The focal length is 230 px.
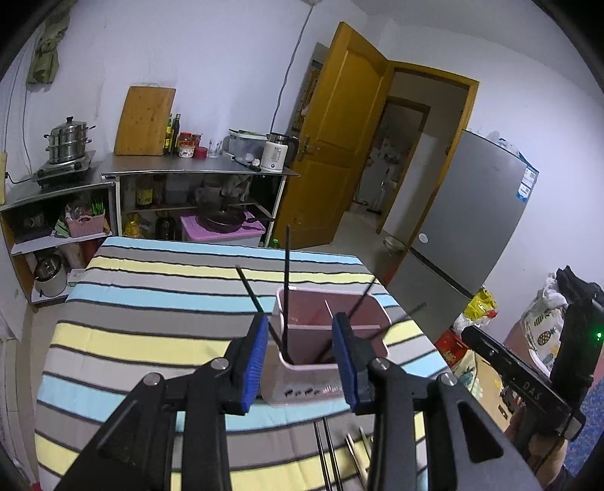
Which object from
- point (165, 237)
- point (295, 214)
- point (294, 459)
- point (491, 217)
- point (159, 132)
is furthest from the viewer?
point (295, 214)

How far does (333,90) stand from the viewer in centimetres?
131.0

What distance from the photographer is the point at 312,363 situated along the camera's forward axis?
288 mm

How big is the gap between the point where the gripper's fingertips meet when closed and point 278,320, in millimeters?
131

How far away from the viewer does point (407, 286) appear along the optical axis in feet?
4.175

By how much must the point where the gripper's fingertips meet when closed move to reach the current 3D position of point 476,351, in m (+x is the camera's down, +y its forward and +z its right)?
(0.049, 0.023, 0.162)

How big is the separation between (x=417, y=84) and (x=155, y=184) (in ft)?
10.946

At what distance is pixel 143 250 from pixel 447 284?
1.340 meters

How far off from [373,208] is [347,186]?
207.6cm

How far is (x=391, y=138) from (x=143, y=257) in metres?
4.036

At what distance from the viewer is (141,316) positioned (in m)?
0.312

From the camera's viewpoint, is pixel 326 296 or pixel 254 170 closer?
pixel 326 296

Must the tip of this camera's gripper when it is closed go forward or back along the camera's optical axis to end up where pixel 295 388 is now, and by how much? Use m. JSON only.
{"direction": "forward", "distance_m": 0.128}

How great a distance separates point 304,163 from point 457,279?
4.129 ft

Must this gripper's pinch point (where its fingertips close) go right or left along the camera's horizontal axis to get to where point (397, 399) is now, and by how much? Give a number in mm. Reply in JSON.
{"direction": "right", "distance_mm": 32}

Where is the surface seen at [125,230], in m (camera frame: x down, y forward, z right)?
(-0.175, 1.099, -1.034)

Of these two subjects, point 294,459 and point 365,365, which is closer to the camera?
point 365,365

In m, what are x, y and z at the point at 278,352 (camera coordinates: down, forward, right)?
(0.101, 0.237, -0.022)

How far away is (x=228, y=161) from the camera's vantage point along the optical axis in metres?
1.334

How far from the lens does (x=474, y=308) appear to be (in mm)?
1113

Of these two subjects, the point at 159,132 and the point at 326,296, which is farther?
the point at 159,132

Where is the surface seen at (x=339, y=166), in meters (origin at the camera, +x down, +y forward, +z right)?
(-0.778, 1.822, 0.345)

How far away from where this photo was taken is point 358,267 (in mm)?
687

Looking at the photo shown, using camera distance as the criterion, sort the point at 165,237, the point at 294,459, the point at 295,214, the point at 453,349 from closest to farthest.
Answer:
the point at 294,459, the point at 453,349, the point at 165,237, the point at 295,214

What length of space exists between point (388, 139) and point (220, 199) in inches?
128.69

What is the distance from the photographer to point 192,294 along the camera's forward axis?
0.398m

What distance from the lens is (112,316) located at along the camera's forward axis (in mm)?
284
